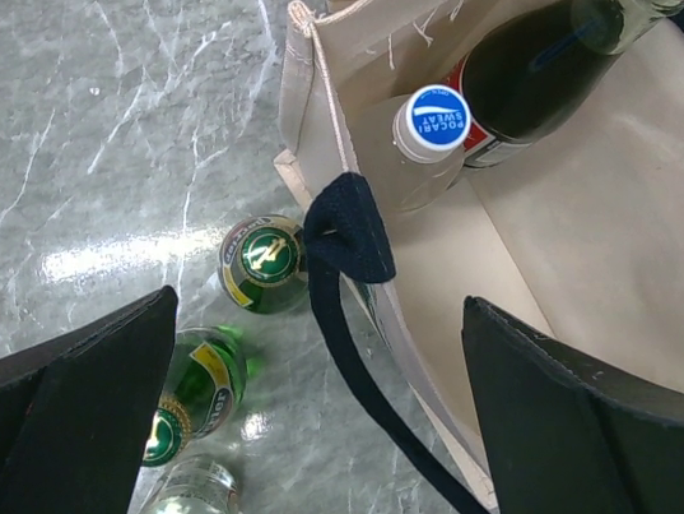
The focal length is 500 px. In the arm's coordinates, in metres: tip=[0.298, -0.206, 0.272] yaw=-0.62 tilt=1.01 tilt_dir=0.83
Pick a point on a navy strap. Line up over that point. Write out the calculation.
Navy strap: at (344, 232)
Where the gripper would land: (286, 303)
Error right in the picture ≈ 0.008 m
Error up in the picture ≈ 0.023 m
Picture right, in the arm's axes = (cos(yaw), sin(yaw)) = (cos(-0.62), sin(-0.62)) = (0.814, -0.581)
Picture up, in the arm's axes = (-sin(yaw), cos(yaw)) = (0.581, 0.814)
Move = error right × picture right + error up × picture up = 0.008 × (0.814, -0.581) + 0.023 × (0.581, 0.814) = (0.020, 0.014) m
New position = tip + move = (0.298, -0.206) + (0.020, 0.014) = (0.318, -0.192) m
Length of the move = √(0.020² + 0.014²) = 0.024 m
Lined up already (within 0.02 m)? 0.024 ≥ 0.02, so no
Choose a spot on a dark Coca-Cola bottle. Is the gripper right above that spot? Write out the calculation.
Dark Coca-Cola bottle: at (536, 66)
Where the gripper would land: (286, 303)
Error right in the picture ≈ 0.099 m
Error up in the picture ≈ 0.103 m
Picture right, in the arm's axes = (cos(yaw), sin(yaw)) = (cos(-0.62), sin(-0.62)) = (0.814, -0.581)
Picture up, in the arm's axes = (-sin(yaw), cos(yaw)) = (0.581, 0.814)
Move = error right × picture right + error up × picture up = 0.099 × (0.814, -0.581) + 0.103 × (0.581, 0.814) = (0.140, 0.026) m
New position = tip + move = (0.298, -0.206) + (0.140, 0.026) = (0.438, -0.180) m
Length of the move = √(0.140² + 0.026²) = 0.142 m
Lined up (within 0.02 m)? 0.142 ≥ 0.02, so no
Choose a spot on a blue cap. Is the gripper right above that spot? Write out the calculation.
Blue cap: at (437, 114)
Where the gripper would land: (286, 303)
Error right in the picture ≈ 0.057 m
Error up in the picture ≈ 0.081 m
Picture right, in the arm's axes = (cos(yaw), sin(yaw)) = (cos(-0.62), sin(-0.62)) = (0.814, -0.581)
Picture up, in the arm's axes = (-sin(yaw), cos(yaw)) = (0.581, 0.814)
Move = error right × picture right + error up × picture up = 0.057 × (0.814, -0.581) + 0.081 × (0.581, 0.814) = (0.093, 0.033) m
New position = tip + move = (0.298, -0.206) + (0.093, 0.033) = (0.391, -0.173) m
Length of the move = √(0.093² + 0.033²) = 0.099 m
Lined up (within 0.02 m)? 0.099 ≥ 0.02, so no
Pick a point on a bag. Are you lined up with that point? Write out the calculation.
Bag: at (608, 235)
Where the gripper would land: (286, 303)
Error right in the picture ≈ 0.216 m
Error up in the picture ≈ 0.047 m
Picture right, in the arm's axes = (cos(yaw), sin(yaw)) = (cos(-0.62), sin(-0.62)) = (0.814, -0.581)
Picture up, in the arm's axes = (-sin(yaw), cos(yaw)) = (0.581, 0.814)
Move = error right × picture right + error up × picture up = 0.216 × (0.814, -0.581) + 0.047 × (0.581, 0.814) = (0.203, -0.087) m
New position = tip + move = (0.298, -0.206) + (0.203, -0.087) = (0.501, -0.293) m
Length of the move = √(0.203² + (-0.087)²) = 0.221 m
Lined up (within 0.02 m)? 0.221 ≥ 0.02, so no
